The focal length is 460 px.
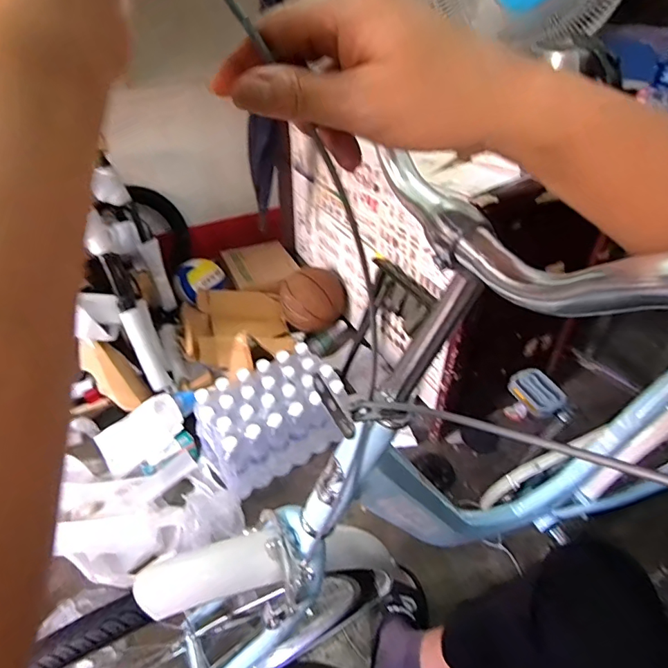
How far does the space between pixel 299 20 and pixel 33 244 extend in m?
0.16

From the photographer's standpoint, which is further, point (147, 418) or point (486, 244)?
point (147, 418)

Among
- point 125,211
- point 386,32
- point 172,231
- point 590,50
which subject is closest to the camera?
point 386,32

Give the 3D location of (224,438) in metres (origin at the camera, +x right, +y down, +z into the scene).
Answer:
(-0.262, 0.247, 1.093)

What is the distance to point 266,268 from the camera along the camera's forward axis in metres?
1.80

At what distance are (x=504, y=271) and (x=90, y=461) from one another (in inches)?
50.63

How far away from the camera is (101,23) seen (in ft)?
0.50

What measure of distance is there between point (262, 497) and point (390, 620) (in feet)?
1.55

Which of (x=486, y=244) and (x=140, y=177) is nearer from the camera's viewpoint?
(x=486, y=244)

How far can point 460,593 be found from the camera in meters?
1.04

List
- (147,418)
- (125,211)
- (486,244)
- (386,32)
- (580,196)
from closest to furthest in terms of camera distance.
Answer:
(386,32) < (580,196) < (486,244) < (147,418) < (125,211)

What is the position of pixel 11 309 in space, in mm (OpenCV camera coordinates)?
(-92, -7, 128)

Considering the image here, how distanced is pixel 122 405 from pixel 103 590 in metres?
0.48

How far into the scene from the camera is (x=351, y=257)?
5.210ft

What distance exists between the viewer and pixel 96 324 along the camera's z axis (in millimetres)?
1300

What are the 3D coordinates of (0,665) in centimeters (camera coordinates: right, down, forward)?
(-10.2, 10.1, 13.8)

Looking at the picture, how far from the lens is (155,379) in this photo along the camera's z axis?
1374 millimetres

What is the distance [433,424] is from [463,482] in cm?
17.2

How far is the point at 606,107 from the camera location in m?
0.20

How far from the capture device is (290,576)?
49.0 cm

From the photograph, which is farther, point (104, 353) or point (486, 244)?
point (104, 353)

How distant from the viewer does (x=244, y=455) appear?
1.13 m
